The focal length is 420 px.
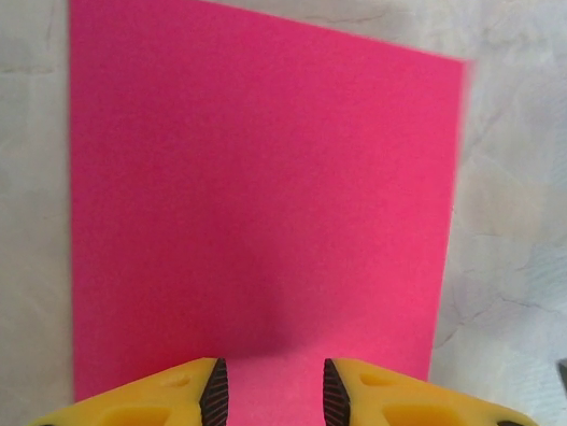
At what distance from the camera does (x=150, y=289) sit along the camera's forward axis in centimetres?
9.4

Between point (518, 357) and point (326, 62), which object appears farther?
point (518, 357)

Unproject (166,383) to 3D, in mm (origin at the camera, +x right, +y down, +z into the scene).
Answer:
(-21, 31, 75)

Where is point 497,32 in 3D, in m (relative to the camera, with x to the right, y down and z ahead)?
(0.081, -0.068, 0.162)

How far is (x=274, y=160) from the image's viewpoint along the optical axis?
10.7cm

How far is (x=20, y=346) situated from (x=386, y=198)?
10.6 centimetres

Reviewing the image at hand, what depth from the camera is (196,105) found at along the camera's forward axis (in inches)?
3.62

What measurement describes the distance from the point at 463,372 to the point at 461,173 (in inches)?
4.17

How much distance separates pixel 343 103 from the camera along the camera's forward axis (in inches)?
4.64

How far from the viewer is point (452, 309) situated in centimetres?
18.8

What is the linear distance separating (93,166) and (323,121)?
0.060 meters

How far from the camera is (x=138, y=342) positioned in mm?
95

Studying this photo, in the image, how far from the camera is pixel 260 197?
10.7 cm

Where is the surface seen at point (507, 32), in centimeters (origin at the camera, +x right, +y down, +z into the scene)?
(8.7, -7.0, 16.6)

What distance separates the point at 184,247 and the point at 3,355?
0.041 metres

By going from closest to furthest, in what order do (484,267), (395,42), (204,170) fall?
1. (204,170)
2. (395,42)
3. (484,267)

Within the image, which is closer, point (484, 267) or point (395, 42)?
point (395, 42)

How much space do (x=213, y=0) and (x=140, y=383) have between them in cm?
7.8

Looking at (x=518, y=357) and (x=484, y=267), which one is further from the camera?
(x=518, y=357)

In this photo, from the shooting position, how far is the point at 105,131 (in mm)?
82

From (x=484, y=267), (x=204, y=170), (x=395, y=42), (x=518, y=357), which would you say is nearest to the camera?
(x=204, y=170)

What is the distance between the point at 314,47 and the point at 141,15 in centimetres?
4.5

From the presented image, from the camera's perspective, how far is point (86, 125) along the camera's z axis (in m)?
0.079
